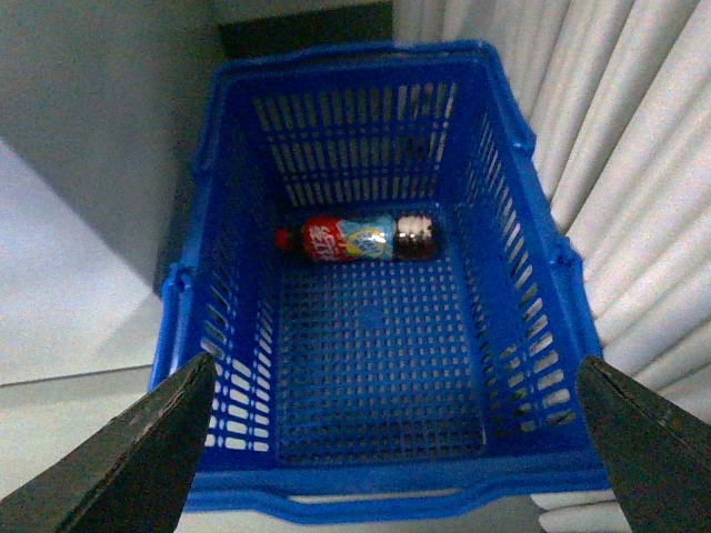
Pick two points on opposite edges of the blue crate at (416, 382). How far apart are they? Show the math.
Actual size ≈ 32.7 cm
Edges: (164, 294), (580, 270)
Apparent size = √((580 - 164)² + (294 - 270)²) = 417 px
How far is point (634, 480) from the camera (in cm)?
8.2
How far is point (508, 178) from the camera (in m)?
0.420
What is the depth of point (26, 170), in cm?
28.1
